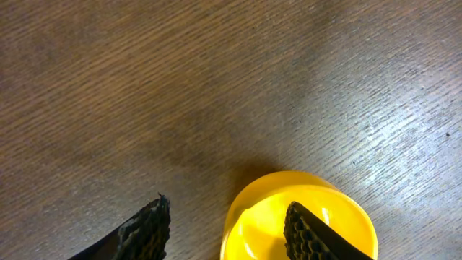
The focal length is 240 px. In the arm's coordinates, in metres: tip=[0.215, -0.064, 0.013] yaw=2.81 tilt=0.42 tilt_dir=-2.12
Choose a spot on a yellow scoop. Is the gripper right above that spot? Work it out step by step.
Yellow scoop: at (254, 240)
Spot straight below the gripper: (224, 192)
Error right in the picture ~ 0.016 m
Error up in the picture ~ -0.024 m
Picture right, in the arm's axes = (cos(yaw), sin(yaw)) = (cos(2.81), sin(2.81)) = (-0.946, 0.326)
Picture up, in the arm's axes = (-sin(yaw), cos(yaw)) = (-0.326, -0.946)
Move = error right * picture right + error up * picture up = 0.016 * (-0.946, 0.326) + (-0.024) * (-0.326, -0.946) = (-0.007, 0.028) m
Goal = tip + move = (0.215, -0.064) + (-0.007, 0.028) = (0.208, -0.036) m
Length of the move = sqrt((-0.007)**2 + 0.028**2) = 0.029 m
Lined up (within 0.02 m)? 0.029 >= 0.02, so no
